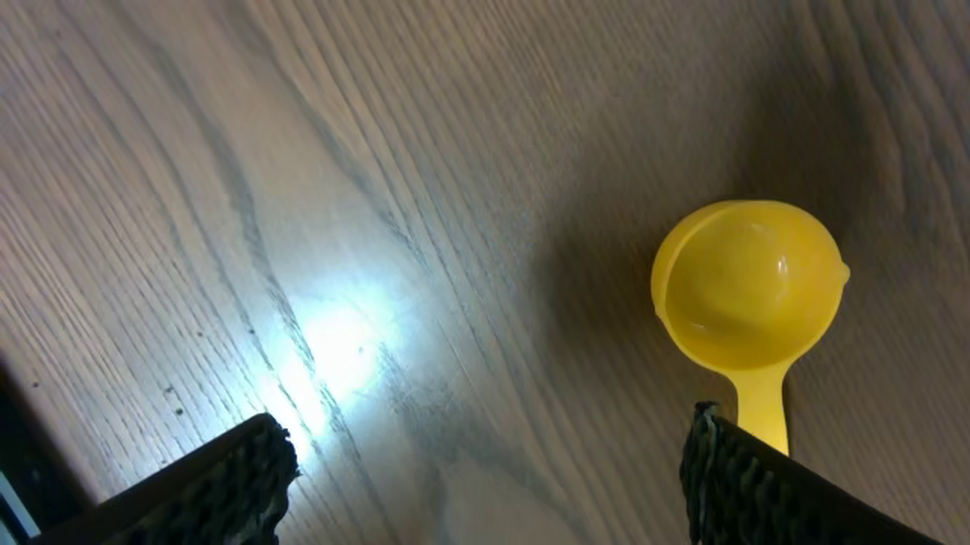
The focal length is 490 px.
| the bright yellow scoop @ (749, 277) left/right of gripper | Right |
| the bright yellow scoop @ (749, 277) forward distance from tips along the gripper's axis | 11.0 centimetres |
